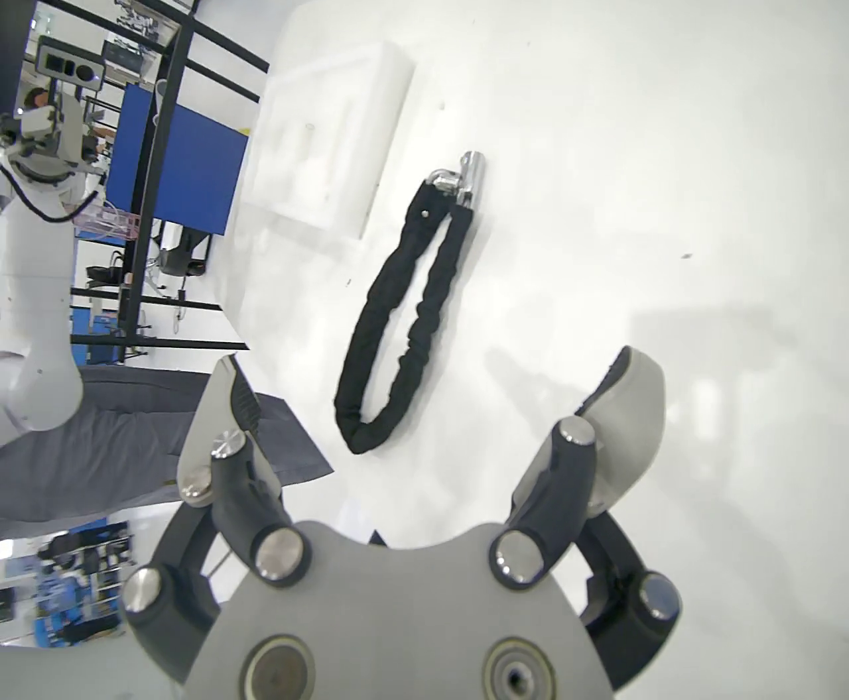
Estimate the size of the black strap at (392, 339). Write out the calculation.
True span ≈ 26.3 cm
Edges: (355, 453), (442, 192)
Apparent span = √((442 − 355)² + (453 − 192)²) = 275 px
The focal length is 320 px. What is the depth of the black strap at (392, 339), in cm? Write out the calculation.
Depth = focal length × true span / apparent span = 320 × 26.3 / 275 = 30.6 cm
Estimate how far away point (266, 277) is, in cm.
53.7
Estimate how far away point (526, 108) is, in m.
0.247
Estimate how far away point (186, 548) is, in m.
0.069
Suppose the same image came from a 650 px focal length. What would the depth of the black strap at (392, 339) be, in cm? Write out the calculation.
Depth = focal length × true span / apparent span = 650 × 26.3 / 275 = 62.2 cm
